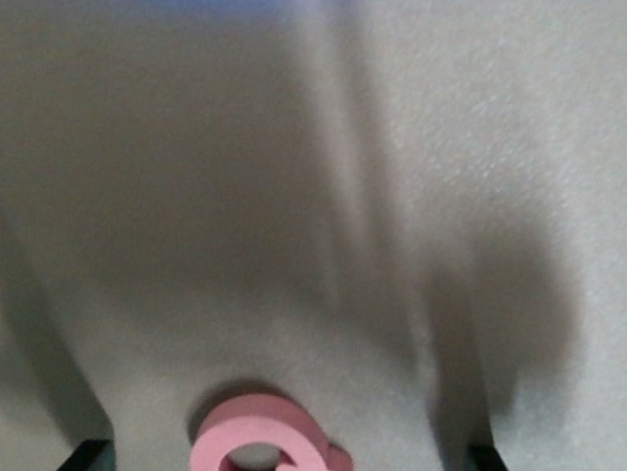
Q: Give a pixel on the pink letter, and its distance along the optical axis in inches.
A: <265, 456>, 5.6 inches
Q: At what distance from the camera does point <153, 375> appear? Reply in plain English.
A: I'd estimate 5.4 inches.
